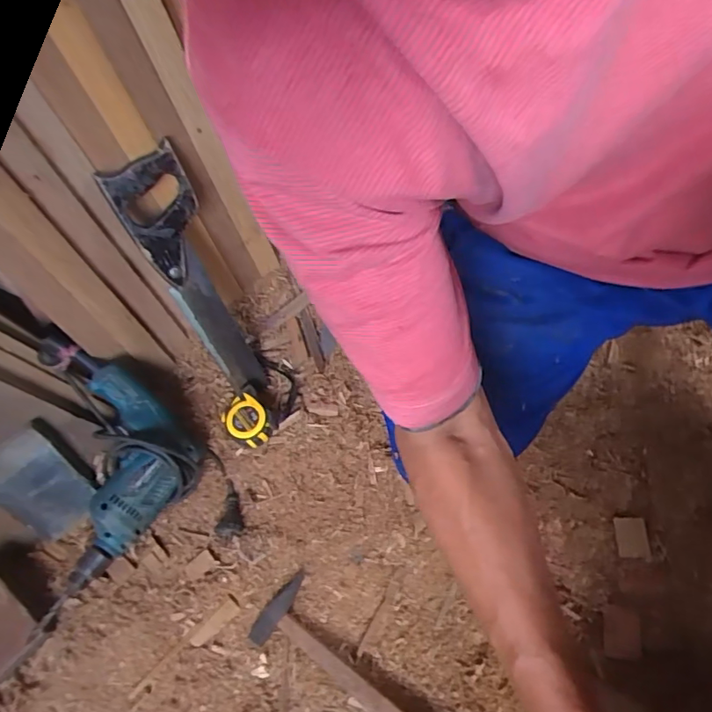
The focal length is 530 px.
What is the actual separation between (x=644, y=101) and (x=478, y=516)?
0.263 metres

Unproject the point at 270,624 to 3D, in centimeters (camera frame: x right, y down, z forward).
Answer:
(-10.0, 31.4, 62.4)

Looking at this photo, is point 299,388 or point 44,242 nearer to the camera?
point 44,242

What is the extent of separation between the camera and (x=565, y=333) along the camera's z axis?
536 millimetres

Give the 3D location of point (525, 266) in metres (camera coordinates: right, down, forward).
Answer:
(0.166, -0.088, 0.523)

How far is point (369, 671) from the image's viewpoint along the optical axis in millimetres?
617

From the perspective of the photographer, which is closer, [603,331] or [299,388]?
[603,331]

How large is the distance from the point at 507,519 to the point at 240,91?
0.309 metres

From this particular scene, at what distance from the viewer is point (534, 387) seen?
1.907 ft

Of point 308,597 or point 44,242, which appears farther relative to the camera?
point 308,597

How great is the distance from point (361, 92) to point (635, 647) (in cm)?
68.8

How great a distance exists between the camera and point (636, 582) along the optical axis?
0.662 meters

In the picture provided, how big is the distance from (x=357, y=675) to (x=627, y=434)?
46.9 centimetres

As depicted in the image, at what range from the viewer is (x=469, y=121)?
0.757ft

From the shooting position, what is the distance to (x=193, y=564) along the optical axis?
65.7cm

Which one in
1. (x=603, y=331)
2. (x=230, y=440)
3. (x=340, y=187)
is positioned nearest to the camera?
(x=340, y=187)

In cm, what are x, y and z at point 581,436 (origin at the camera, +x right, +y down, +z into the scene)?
(31.3, 11.2, 74.0)

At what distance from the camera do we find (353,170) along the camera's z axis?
0.247m

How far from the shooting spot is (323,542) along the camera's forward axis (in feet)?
2.275

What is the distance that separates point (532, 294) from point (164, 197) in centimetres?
46.4

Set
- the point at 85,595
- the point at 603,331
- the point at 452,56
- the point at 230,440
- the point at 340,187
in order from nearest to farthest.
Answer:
1. the point at 452,56
2. the point at 340,187
3. the point at 603,331
4. the point at 85,595
5. the point at 230,440

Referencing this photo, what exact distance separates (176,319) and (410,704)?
57.8 centimetres

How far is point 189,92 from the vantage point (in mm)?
598
